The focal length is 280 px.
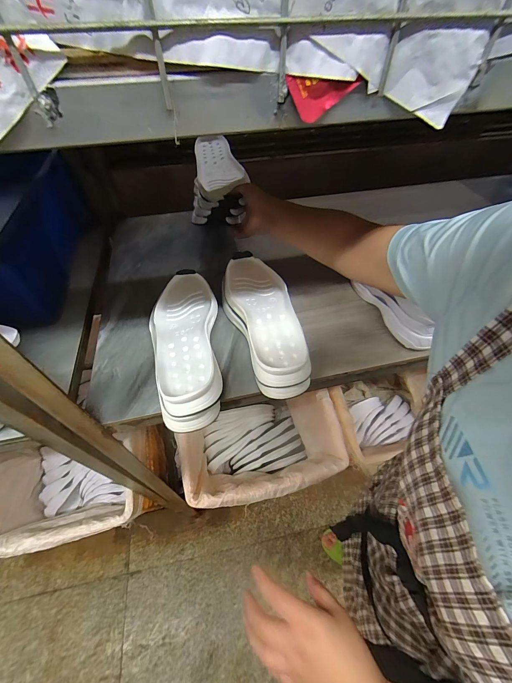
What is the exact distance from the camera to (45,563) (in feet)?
3.57

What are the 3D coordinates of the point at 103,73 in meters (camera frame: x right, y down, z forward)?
(-0.082, -0.144, 0.151)

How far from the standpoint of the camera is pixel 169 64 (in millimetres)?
152

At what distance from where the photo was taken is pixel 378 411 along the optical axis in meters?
1.19

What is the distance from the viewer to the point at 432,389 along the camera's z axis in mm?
276

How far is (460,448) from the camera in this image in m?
0.22

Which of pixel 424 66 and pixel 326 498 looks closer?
pixel 424 66

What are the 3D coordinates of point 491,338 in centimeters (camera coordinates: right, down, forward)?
(18.6, -0.2, 22.2)

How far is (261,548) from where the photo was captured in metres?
1.11

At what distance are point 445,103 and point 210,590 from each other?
140.3 cm

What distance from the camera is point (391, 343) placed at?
1.696 feet

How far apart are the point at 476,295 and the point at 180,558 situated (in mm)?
1320

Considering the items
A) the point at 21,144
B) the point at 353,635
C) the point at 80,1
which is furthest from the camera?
the point at 353,635

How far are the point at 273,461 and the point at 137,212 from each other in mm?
973

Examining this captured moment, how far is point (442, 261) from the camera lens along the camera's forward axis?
0.27 metres

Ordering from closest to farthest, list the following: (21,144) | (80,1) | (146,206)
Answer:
(80,1) < (21,144) < (146,206)

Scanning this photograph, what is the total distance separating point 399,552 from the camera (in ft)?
1.16

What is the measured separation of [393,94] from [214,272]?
521 mm

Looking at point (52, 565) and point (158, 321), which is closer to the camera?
point (158, 321)

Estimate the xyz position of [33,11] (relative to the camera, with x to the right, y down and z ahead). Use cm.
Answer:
(-10.4, -15.5, 13.2)

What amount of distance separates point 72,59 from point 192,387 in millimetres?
325

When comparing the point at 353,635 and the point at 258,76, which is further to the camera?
the point at 353,635

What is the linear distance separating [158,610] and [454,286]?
1368 millimetres
